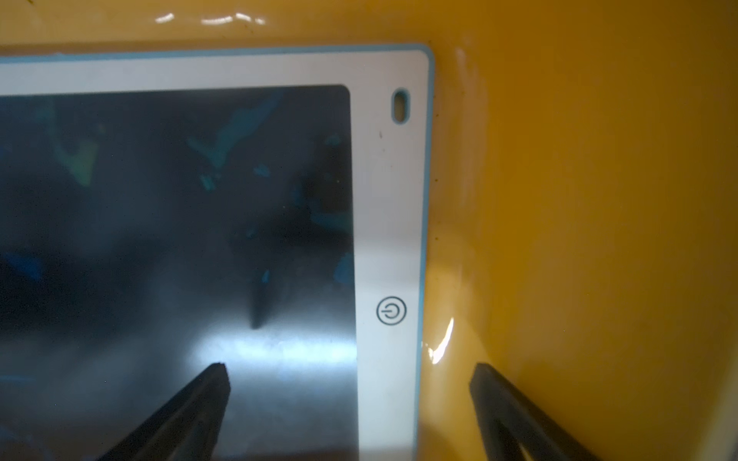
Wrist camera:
tool tip to the writing tablet near (180, 199) along axis = 1.4 cm
the writing tablet near (180, 199) horizontal offset from tool tip = 5.5 cm to the left
wrist image vertical delta from the gripper's centerline to the writing tablet near (180, 199) = 5.9 cm up
